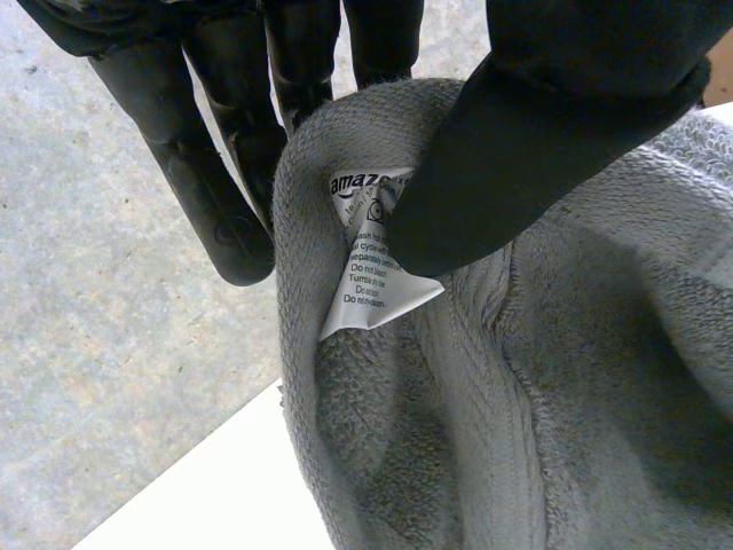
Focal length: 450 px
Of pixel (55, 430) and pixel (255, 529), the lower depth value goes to pixel (255, 529).
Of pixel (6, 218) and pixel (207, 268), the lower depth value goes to pixel (6, 218).
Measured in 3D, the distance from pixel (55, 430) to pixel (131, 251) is 23.3 cm.
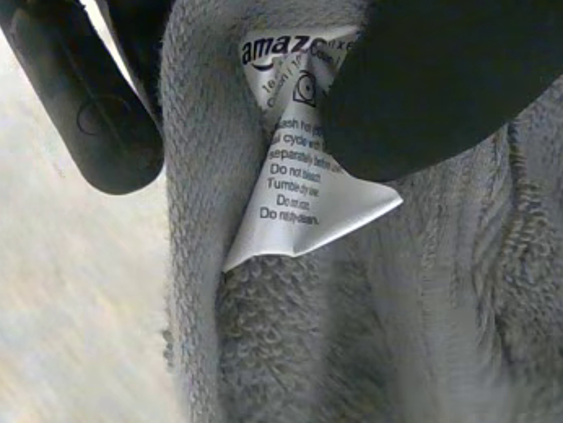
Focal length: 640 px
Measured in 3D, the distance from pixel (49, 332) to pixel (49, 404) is 5.3 cm.
